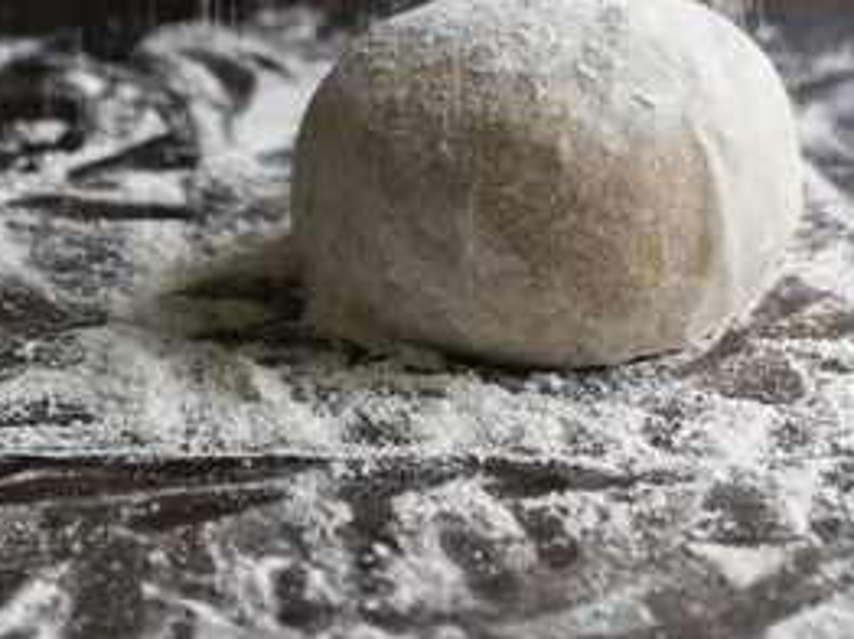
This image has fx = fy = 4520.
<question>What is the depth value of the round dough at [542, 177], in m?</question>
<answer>~1.507 m.</answer>
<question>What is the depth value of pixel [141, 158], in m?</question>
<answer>~1.675 m.</answer>
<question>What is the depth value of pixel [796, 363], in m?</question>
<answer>~1.518 m.</answer>
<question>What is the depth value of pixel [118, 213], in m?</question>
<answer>~1.627 m.</answer>
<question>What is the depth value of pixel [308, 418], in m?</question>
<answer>~1.476 m.</answer>
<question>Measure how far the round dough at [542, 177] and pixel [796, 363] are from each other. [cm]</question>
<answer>~10.7 cm.</answer>
